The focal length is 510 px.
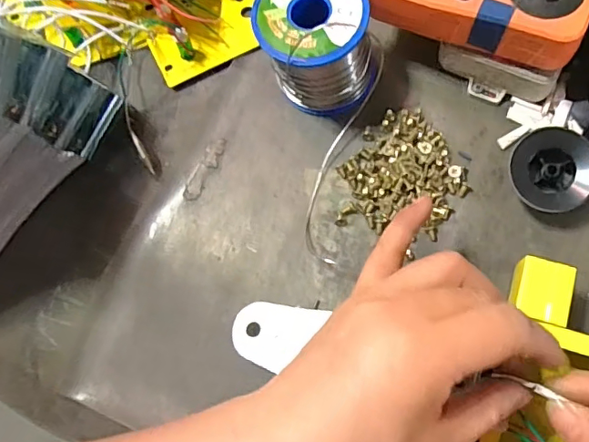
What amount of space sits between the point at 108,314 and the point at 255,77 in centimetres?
17.3

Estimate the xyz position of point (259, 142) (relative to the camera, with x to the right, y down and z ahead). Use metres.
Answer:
(-0.021, -0.051, 0.336)

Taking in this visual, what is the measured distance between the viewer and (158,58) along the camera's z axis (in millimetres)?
359

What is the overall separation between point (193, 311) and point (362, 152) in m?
0.138

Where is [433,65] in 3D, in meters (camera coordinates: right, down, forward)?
(0.093, -0.104, 0.325)

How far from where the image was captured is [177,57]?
1.169ft

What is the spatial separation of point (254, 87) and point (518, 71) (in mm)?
171

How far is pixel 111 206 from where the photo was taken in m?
0.339

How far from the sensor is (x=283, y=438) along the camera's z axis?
18.9 cm

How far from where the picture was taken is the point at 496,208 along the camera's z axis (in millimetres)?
295

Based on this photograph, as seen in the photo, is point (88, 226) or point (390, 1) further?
point (88, 226)

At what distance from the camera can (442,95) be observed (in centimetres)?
32.0

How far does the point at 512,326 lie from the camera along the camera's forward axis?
178mm

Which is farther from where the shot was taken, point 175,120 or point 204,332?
point 175,120

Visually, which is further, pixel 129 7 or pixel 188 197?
pixel 129 7

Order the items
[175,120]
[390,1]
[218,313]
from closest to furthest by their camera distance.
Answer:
[390,1], [218,313], [175,120]

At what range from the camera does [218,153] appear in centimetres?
33.8

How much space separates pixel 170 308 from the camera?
1.025ft

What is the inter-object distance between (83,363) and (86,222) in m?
0.084

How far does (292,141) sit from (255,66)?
0.206 feet

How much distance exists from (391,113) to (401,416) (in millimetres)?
200

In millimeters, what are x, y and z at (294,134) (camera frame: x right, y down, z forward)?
(1, -56, 332)

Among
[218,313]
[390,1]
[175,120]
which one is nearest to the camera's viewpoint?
[390,1]
